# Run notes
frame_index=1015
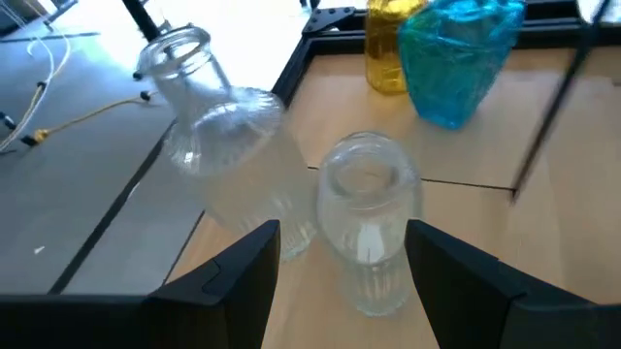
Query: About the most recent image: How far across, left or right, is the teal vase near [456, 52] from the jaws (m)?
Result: 0.091 m to the right
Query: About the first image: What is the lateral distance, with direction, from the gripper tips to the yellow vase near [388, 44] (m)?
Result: 0.058 m to the right
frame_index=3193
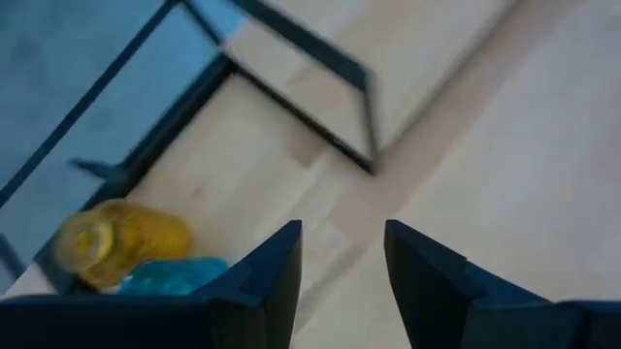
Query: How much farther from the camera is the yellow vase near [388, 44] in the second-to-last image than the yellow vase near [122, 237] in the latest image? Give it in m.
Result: 0.041 m
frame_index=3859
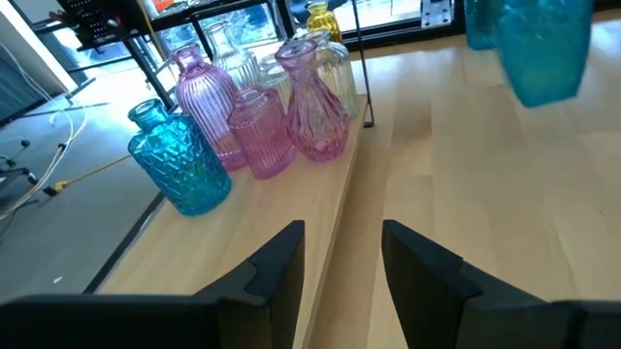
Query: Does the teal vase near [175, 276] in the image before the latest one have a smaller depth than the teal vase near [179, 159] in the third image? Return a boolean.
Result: True
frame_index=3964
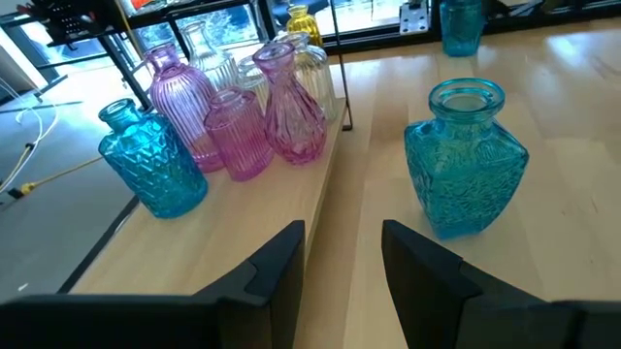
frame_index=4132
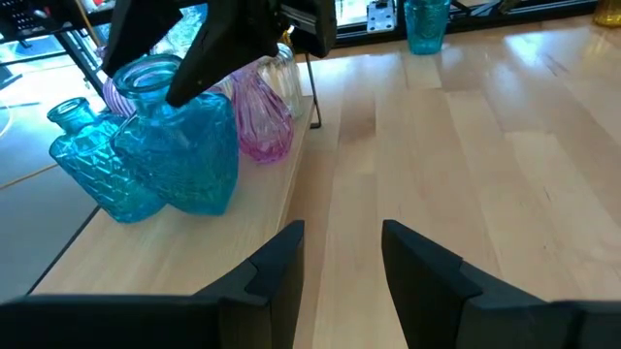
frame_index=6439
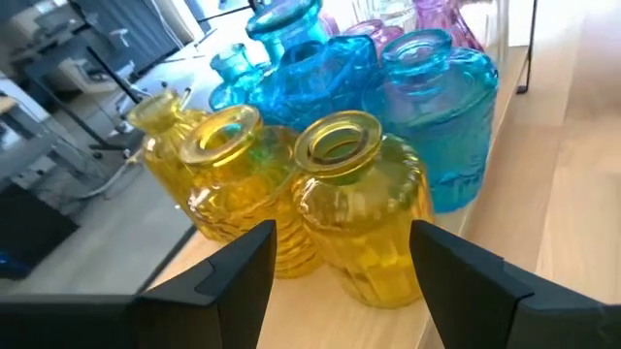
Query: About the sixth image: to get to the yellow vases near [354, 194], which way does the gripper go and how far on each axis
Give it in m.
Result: 0.005 m to the right, 0.009 m up, 0.012 m forward
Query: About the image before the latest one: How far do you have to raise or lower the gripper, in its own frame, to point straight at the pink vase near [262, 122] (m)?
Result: 0.005 m up
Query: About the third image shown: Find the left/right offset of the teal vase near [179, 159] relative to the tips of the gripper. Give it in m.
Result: 0.128 m to the left
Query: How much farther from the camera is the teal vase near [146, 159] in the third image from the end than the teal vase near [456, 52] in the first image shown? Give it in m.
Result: 0.041 m
